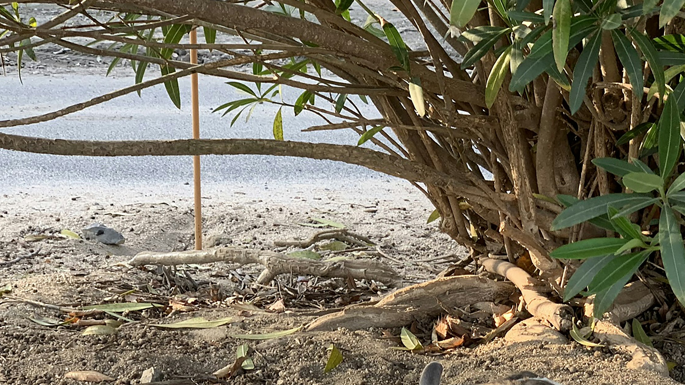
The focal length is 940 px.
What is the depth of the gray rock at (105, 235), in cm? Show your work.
Endpoints: (82, 229), (124, 240)
Physical span ≈ 29.0 cm
Span in the image = √((124 - 82)² + (240 - 229)²) = 43 px
Depth = focal length · physical span / span in the image = 940 · 29.0 / 43 = 634.0 cm
